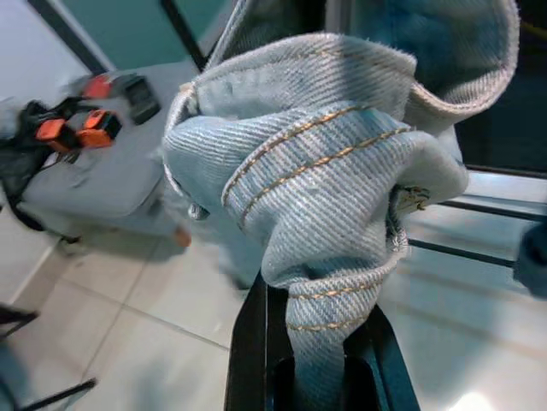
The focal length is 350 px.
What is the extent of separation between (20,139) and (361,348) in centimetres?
109.0

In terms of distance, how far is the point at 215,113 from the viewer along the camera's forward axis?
8.4 centimetres

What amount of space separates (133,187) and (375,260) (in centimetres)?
79.7

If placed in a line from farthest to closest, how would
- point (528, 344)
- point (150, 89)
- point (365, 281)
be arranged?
point (150, 89)
point (528, 344)
point (365, 281)

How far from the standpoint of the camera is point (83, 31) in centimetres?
111.2

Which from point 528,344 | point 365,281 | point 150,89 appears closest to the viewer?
point 365,281

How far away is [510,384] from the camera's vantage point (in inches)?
24.73

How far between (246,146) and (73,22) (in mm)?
1305

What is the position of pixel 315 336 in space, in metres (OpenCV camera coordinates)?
(0.008, 0.024, 0.061)

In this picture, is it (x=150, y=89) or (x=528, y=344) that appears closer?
(x=528, y=344)

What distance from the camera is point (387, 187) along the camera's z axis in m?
0.062

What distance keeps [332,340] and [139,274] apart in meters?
1.083

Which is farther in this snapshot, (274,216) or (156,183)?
(156,183)

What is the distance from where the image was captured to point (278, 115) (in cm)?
6.4

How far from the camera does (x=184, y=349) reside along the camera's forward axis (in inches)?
34.05

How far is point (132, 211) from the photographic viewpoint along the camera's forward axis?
2.570 ft

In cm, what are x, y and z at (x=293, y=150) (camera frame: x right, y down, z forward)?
(0.4, -0.9, 6.1)

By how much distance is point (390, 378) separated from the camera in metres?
0.061

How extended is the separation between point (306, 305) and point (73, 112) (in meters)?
1.086

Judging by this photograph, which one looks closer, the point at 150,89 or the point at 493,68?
the point at 493,68

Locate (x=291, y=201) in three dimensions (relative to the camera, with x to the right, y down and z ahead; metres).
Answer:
(0.003, 0.000, 0.061)

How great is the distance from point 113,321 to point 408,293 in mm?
795

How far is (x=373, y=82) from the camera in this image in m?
0.062
